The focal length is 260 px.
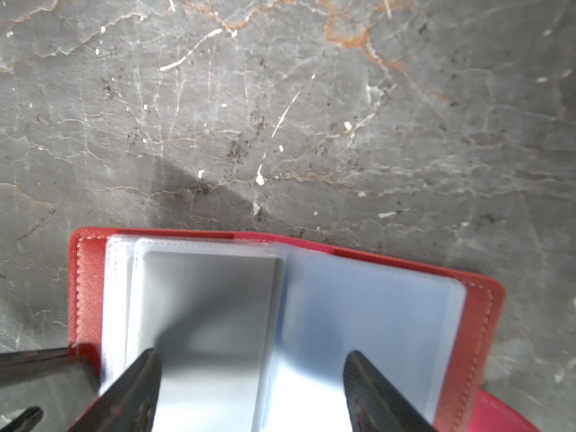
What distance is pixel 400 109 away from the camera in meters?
0.102

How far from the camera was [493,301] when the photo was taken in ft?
0.334

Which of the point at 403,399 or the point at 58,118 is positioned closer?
the point at 403,399

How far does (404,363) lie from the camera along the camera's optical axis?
10.3cm

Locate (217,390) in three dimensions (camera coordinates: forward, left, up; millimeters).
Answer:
(93, 27, -61)

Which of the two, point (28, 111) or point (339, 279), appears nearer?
point (339, 279)

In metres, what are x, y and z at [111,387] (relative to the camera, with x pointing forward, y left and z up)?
(0.064, 0.048, -0.043)

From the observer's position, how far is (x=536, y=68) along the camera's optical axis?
0.096 m

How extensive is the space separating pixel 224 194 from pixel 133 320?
5.9cm

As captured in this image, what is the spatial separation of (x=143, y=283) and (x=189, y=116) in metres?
0.071

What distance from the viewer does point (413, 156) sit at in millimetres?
104

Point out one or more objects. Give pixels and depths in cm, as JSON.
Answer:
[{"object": "bluish page", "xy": [370, 323], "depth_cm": 10.2}, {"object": "credit cards", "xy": [212, 303], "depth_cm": 8.8}]

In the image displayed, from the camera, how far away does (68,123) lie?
0.122 m

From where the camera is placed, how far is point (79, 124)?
0.121 m

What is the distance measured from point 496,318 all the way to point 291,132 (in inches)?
3.88

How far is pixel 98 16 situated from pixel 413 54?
0.141 meters

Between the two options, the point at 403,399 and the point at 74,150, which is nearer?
the point at 403,399

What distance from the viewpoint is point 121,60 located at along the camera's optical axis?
11.4 centimetres
